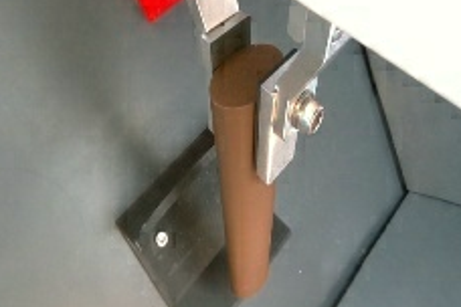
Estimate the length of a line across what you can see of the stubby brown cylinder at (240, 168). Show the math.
Physical size ≈ 14.0 cm
Edge pixels: (234, 293), (247, 49)
Apparent size = √((247 - 234)² + (293 - 49)²) = 244 px
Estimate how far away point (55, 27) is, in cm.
23.3
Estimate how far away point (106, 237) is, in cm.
25.8
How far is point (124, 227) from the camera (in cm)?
23.6
